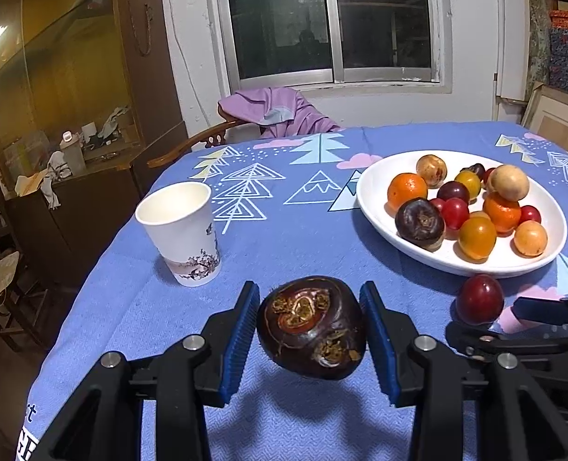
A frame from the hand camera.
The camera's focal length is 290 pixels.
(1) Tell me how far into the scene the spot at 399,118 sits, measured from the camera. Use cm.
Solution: 126.5
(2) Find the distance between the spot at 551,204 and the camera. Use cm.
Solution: 22.7
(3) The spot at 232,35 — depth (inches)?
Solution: 46.6
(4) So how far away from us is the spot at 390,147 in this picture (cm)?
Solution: 45.7
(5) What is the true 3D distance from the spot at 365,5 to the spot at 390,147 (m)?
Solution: 1.151
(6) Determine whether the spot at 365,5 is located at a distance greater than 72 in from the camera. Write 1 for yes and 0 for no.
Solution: 0
